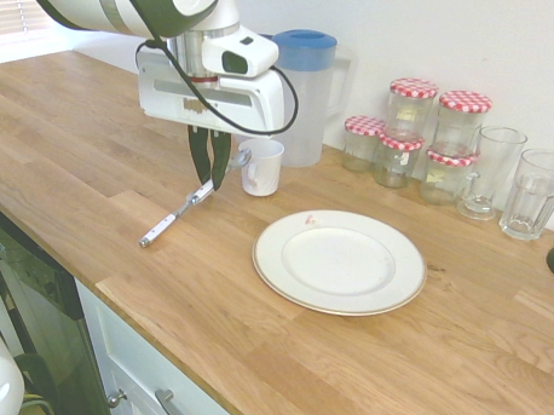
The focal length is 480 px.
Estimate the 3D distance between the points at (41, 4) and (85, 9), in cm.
5.7
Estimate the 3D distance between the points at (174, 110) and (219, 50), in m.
0.12
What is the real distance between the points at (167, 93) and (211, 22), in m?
0.12
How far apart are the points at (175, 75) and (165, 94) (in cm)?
3.4
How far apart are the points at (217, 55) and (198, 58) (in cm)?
2.2
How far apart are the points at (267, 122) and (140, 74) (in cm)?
18.3
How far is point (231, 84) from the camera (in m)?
0.55
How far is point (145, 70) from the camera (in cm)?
60.3
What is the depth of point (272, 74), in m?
0.55
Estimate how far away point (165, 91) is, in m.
0.61
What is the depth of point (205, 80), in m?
0.56
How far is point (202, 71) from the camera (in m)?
0.54
